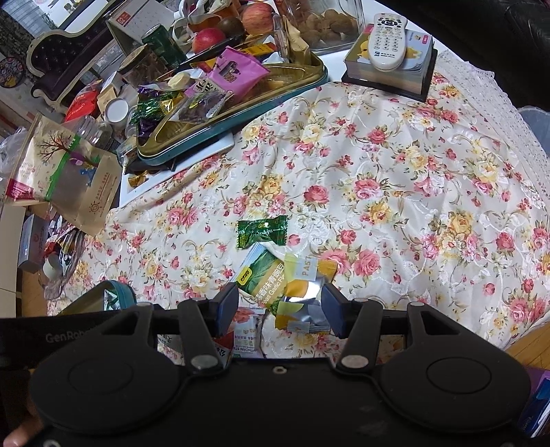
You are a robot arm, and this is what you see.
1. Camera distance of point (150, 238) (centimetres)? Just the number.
34.3
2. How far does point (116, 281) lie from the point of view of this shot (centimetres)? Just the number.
31.3
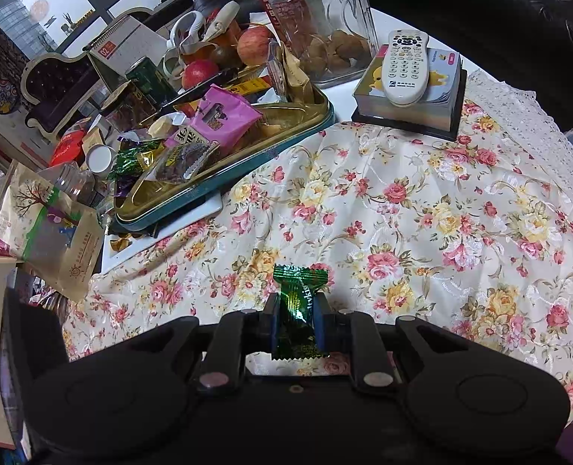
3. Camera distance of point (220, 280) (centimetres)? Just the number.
28.3
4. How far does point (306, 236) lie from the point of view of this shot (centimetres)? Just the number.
26.2
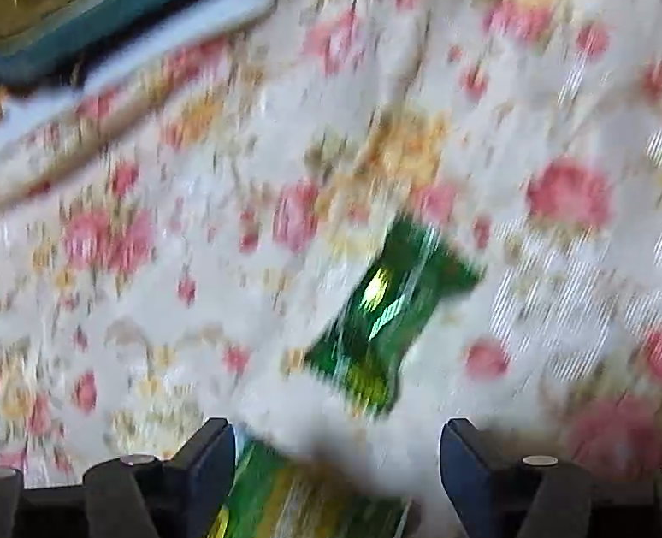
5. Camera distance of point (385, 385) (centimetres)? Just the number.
19.7
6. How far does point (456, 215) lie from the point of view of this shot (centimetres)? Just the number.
20.2
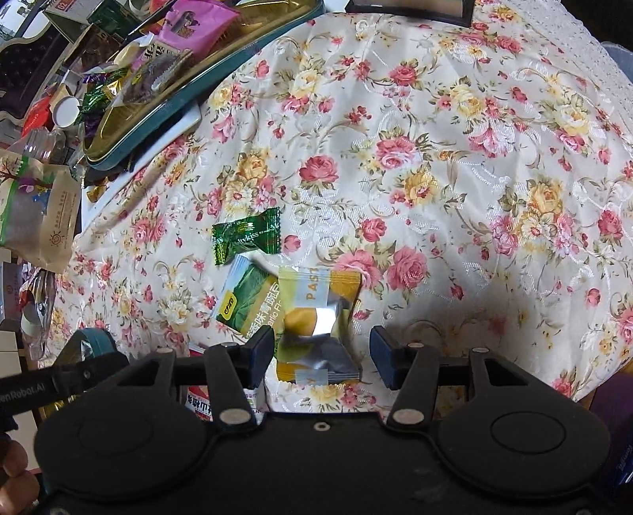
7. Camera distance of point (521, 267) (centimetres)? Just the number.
15.7
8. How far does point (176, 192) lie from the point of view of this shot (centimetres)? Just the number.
25.0
